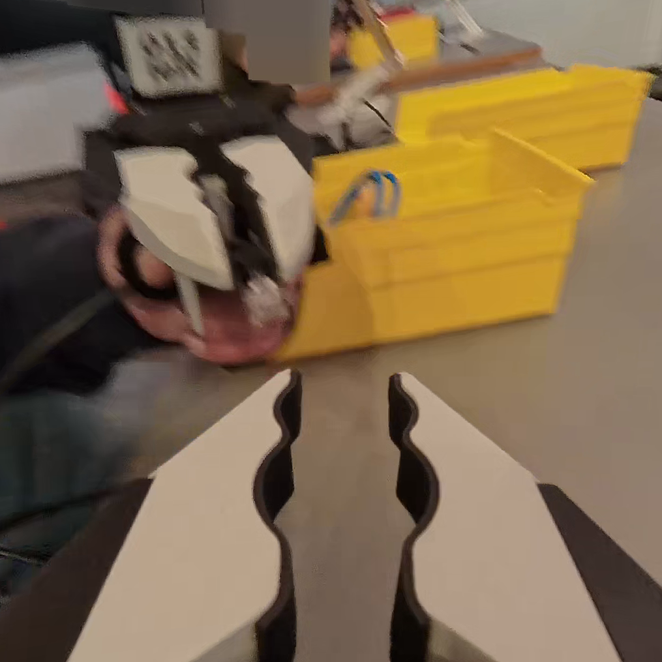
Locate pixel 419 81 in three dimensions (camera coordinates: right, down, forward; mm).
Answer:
(278, -729, 1787)

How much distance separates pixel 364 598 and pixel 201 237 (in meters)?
0.177

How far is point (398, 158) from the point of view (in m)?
0.564

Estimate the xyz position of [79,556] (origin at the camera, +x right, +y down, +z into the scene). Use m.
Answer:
(-0.038, 0.034, 0.075)

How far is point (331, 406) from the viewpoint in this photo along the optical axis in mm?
375

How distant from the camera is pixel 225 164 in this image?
22.3cm

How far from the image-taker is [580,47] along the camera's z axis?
4.891 meters

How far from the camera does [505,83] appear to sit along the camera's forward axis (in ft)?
2.982

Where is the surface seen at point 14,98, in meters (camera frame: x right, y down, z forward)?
(-2.521, -1.757, 4.726)

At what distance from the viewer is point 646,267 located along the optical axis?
0.482 meters

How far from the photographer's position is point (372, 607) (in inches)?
8.96

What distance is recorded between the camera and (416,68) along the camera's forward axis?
1.814m

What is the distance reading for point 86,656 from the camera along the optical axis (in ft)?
0.195
